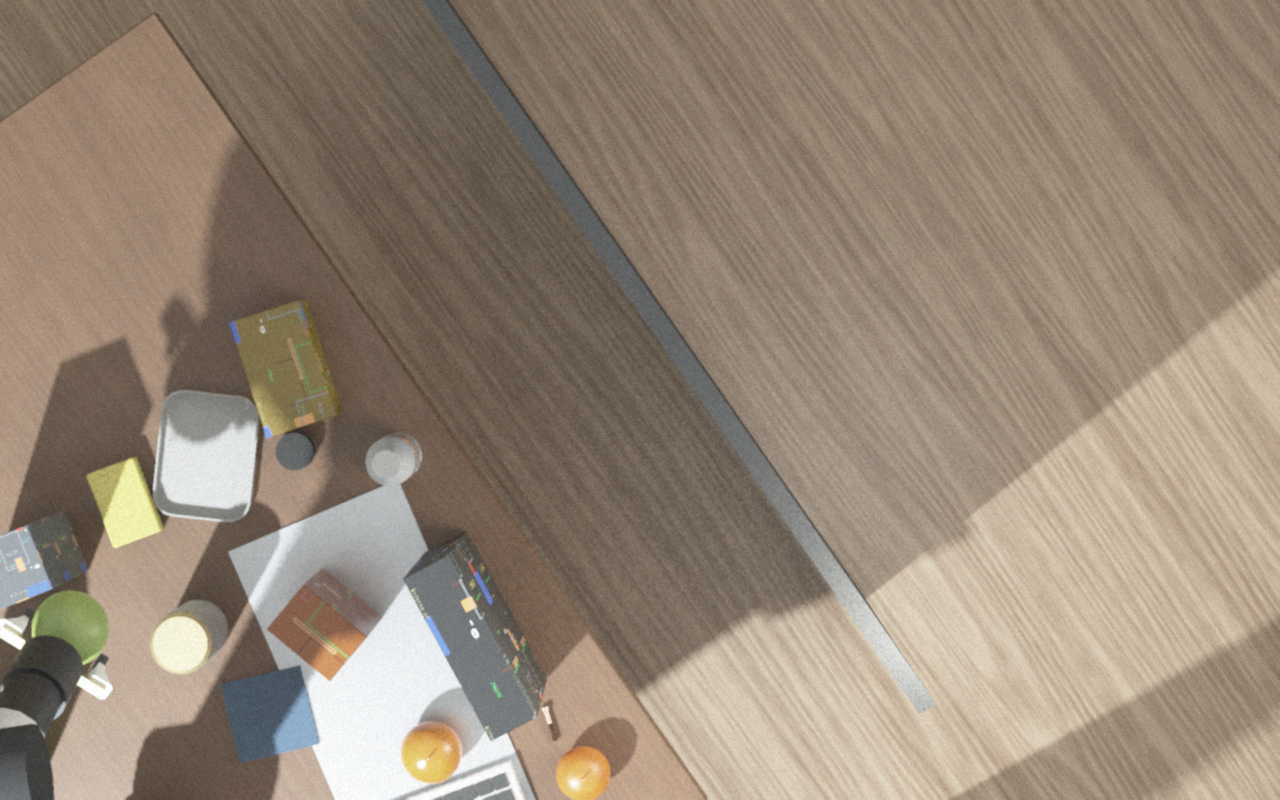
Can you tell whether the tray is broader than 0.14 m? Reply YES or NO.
NO.
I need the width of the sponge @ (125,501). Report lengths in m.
I'd say 0.06 m.
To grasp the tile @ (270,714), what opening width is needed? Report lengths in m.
Close to 0.09 m.
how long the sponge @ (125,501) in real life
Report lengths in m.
I'd say 0.09 m.
